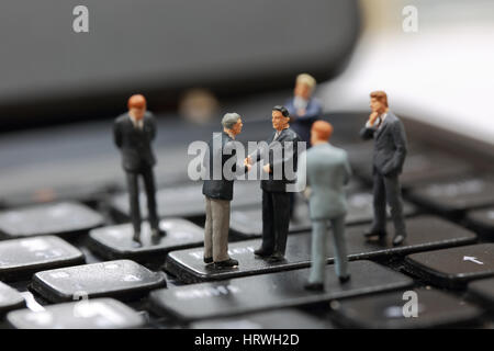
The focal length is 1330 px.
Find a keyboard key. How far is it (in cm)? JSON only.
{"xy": [302, 249], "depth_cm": 17.2}
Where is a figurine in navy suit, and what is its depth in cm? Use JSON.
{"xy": [386, 166], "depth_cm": 17.4}
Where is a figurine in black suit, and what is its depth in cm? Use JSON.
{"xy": [277, 185], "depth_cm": 16.7}
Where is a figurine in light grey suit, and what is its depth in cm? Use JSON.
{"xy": [326, 202], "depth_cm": 15.8}
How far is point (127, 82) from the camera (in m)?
0.242
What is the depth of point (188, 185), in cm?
20.5
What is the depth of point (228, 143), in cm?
16.6
